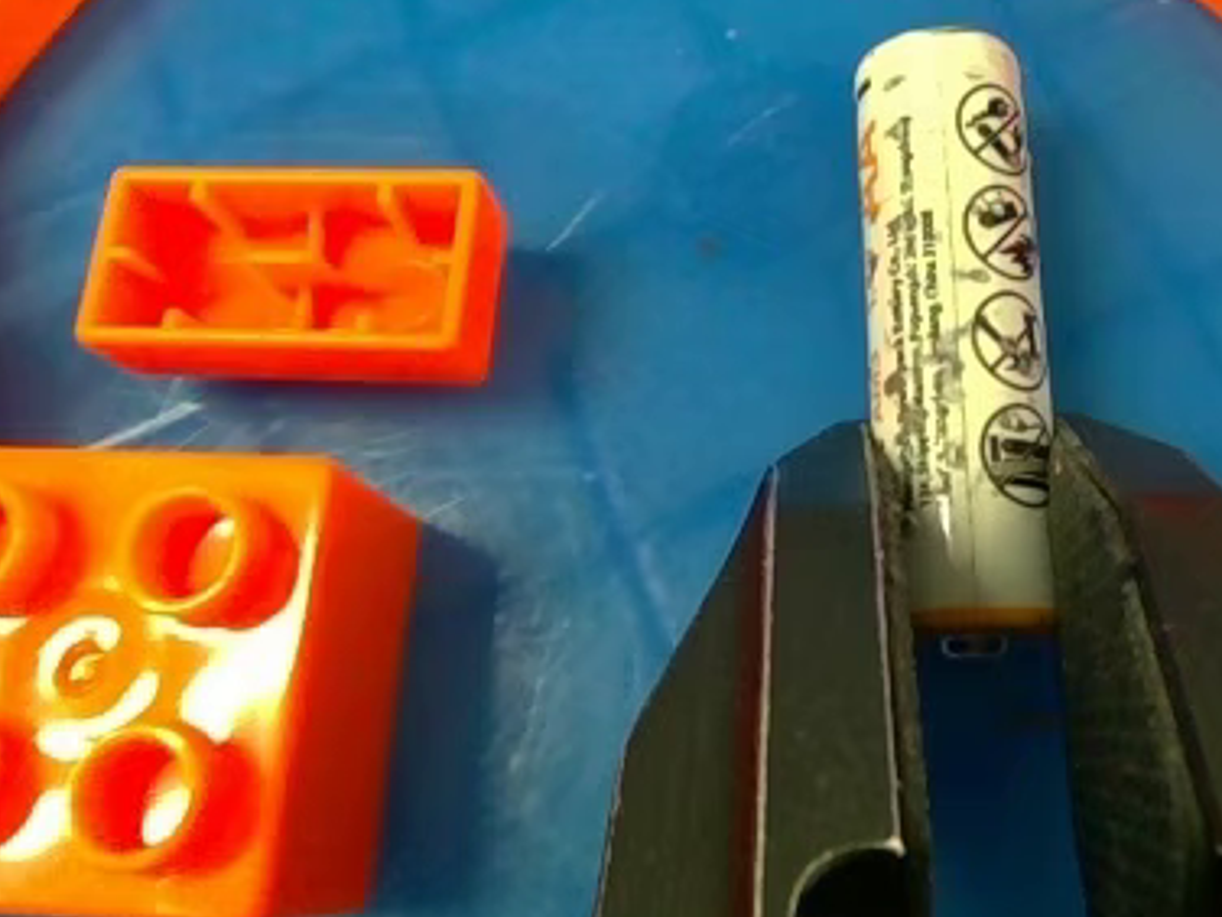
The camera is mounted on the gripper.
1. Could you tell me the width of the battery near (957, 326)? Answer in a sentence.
For the battery near (957, 326), the width is 1.4 centimeters.
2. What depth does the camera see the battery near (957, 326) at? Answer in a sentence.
The z-distance from the camera to the battery near (957, 326) is 10.0 centimeters.
